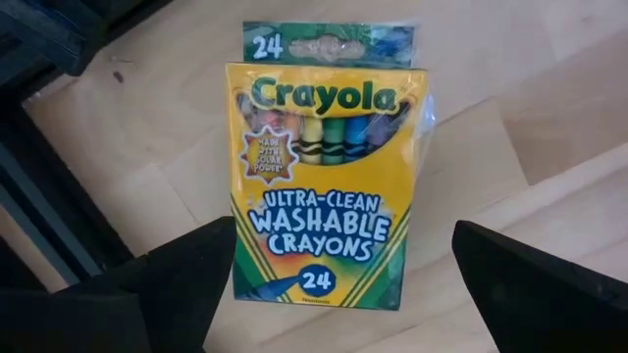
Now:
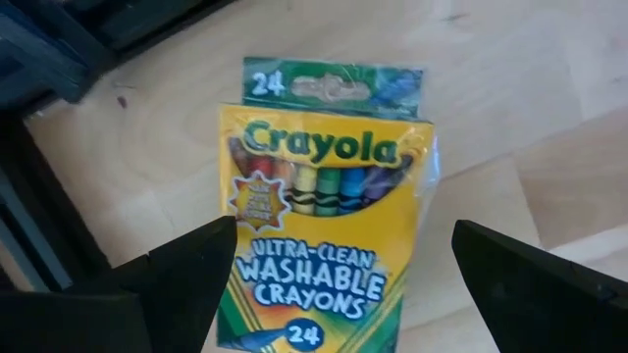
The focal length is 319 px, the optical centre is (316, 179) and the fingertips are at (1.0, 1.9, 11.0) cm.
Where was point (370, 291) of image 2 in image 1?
[376, 233]
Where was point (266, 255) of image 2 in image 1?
[278, 206]
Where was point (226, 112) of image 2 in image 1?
[232, 70]
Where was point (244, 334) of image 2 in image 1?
[260, 285]
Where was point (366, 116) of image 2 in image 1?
[365, 67]
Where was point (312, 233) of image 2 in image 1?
[320, 182]
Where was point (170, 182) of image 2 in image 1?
[174, 153]
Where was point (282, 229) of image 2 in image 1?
[292, 180]
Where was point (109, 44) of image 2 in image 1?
[103, 14]
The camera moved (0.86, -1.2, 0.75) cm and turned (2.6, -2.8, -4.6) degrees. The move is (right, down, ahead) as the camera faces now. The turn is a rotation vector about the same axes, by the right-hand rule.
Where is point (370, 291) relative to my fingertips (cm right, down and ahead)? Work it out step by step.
Same point in image 1: (376, 233)
Lens distortion: small
Without the rotation = (376, 233) rotated by (-2.6, 2.8, 4.6) degrees = (388, 254)
Parallax in y = 254 - 291 = -37 px
Pixels from centre = 254 - 179 = 75 px
Depth = (focal length * move down - pixels from centre * move ahead) / parallax = (319 * (-1.2) - 75 * 0.75) / (-37) = (-382.8 - 56.25) / (-37) = -439.05 / (-37) = 11.9 cm
Right of the camera = (x - centre x) * depth / focal length = (370 - 316) * 11.9 / 319 = 2.0 cm
Down from the camera = (y - centre y) * depth / focal length = (291 - 179) * 11.9 / 319 = 4.2 cm
Offset = (right, down, depth) - fingertips = (2.0, 4.2, 11.9) - (1.0, 1.9, 11.0) = (1.0, 2.3, 0.9) cm
Between the fingers? no
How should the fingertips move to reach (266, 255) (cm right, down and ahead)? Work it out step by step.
Same point in image 1: (278, 206)
Lens distortion: small
Without the rotation = (278, 206) rotated by (-2.6, 2.8, 4.6) degrees = (291, 218)
Parallax in y = 218 - 255 = -37 px
Pixels from centre = 218 - 179 = 39 px
Depth = (focal length * move down - pixels from centre * move ahead) / parallax = (319 * (-1.2) - 39 * 0.75) / (-37) = (-382.8 - 29.25) / (-37) = -412.05 / (-37) = 11.1 cm
Right of the camera = (x - centre x) * depth / focal length = (266 - 316) * 11.1 / 319 = -1.7 cm
Down from the camera = (y - centre y) * depth / focal length = (255 - 179) * 11.1 / 319 = 2.6 cm
Offset = (right, down, depth) - fingertips = (-1.7, 2.6, 11.1) - (1.0, 1.9, 11.0) = (-2.7, 0.7, 0.1) cm
Between the fingers? maybe
